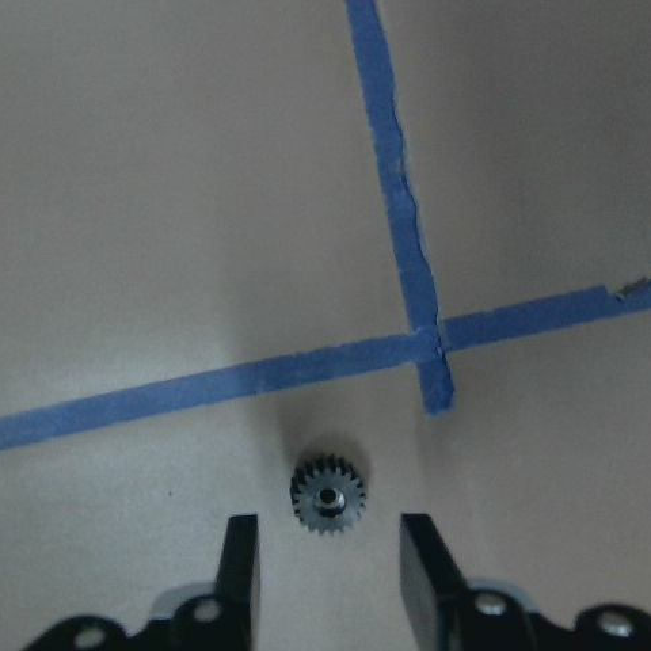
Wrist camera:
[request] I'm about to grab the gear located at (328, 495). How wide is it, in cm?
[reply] 2.2
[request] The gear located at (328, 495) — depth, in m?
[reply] 0.191
